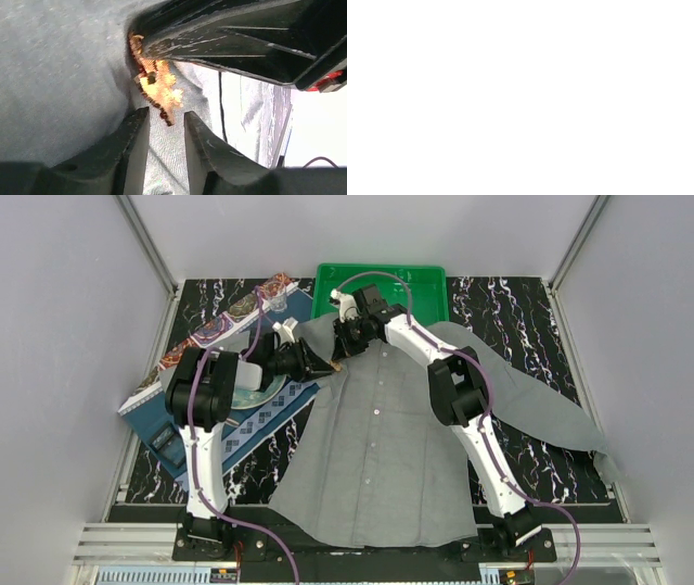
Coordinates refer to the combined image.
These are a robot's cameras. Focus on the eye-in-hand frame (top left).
How much lateral travel brings the tool tip in line with the brooch seen at <156, 84>? I need it in centimeters.
Answer: 0.4 to the left
Tell me the distance between the camera and the brooch seen at <156, 84>. I need it in centimeters.
Answer: 14.3
